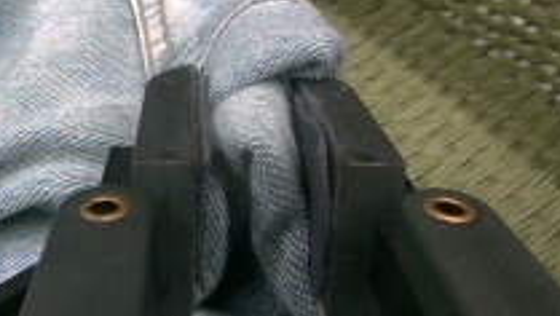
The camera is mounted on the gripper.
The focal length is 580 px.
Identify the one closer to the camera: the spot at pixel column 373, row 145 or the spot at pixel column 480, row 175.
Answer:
spot at pixel column 373, row 145
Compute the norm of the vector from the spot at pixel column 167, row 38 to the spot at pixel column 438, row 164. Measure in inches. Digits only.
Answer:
7.9
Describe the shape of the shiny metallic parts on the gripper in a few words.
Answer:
Round rings with dark centres
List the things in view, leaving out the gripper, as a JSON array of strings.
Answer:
["light blue denim jeans", "green woven-textured surface"]
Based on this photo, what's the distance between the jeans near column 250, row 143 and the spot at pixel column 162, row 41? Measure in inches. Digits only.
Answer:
1.9
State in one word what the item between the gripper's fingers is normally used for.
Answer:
Wearing
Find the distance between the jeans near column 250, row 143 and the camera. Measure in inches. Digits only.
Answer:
3.7
